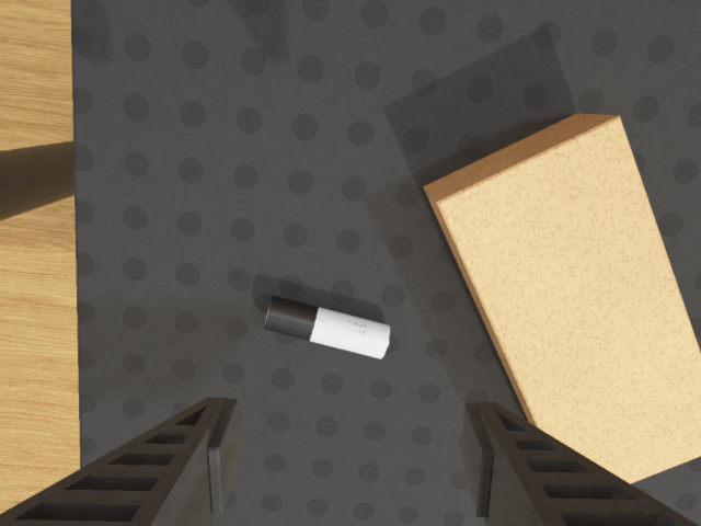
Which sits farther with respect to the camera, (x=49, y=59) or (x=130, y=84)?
(x=49, y=59)

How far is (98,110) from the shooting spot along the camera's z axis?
0.711 feet

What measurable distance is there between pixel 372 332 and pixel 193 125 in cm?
10.7

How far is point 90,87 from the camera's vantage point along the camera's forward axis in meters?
0.214

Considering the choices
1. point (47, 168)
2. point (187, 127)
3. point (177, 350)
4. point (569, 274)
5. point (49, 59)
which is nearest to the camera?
point (569, 274)

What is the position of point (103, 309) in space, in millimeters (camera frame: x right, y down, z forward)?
(-104, 20, 239)

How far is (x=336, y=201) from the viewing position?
0.227 meters

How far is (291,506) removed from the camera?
26.6 cm

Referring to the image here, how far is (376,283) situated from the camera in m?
0.236

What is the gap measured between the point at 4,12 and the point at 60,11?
0.102m

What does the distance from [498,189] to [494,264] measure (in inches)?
1.03

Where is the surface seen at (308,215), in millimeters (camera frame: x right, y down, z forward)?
(-17, -19, 228)

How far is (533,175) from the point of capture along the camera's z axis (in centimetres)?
18.8

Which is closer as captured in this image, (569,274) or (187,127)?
(569,274)

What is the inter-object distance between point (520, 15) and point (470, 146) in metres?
0.050

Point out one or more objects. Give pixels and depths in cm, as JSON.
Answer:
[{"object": "box", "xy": [579, 294], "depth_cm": 19.9}, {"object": "battery", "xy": [328, 327], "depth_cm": 22.7}]

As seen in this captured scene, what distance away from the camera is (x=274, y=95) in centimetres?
21.6

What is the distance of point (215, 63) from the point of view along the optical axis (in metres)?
0.212
